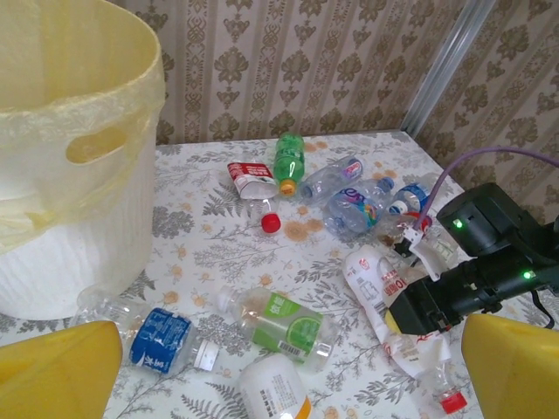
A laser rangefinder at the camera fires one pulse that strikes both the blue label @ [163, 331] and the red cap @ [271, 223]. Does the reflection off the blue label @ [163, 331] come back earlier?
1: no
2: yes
2: yes
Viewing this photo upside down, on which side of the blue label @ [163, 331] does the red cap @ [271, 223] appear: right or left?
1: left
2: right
1: left
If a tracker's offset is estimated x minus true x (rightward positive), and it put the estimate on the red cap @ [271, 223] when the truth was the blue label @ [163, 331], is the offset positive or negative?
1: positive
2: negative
1: positive
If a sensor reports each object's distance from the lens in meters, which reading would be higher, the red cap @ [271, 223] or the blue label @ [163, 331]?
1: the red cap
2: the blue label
1: the red cap
